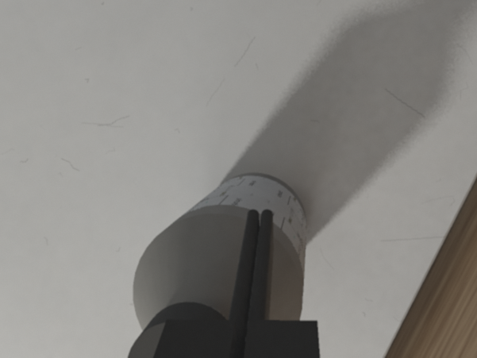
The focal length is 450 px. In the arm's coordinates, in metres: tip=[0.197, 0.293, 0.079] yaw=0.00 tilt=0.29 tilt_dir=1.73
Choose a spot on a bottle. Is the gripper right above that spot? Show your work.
Bottle: at (211, 256)
Spot straight below the gripper: (286, 171)
Offset right in the image ≈ -0.018 m
Offset up in the image ≈ -0.012 m
Image right, in the arm's axes = (cos(yaw), sin(yaw)) = (cos(0.00), sin(0.00)) = (1.000, 0.000)
Image up, in the arm's axes = (-sin(yaw), cos(yaw)) = (0.000, 1.000)
Move = offset right * image right + offset up * image up = -0.018 * (1.000, 0.000) + (-0.012) * (0.000, 1.000) = (-0.018, -0.012) m
Goal = tip + move = (0.197, 0.293) + (-0.018, -0.012) = (0.179, 0.281) m
Distance to move = sqrt((-0.018)^2 + (-0.012)^2) = 0.022 m
Lined up (within 0.02 m)? 0.022 >= 0.02, so no
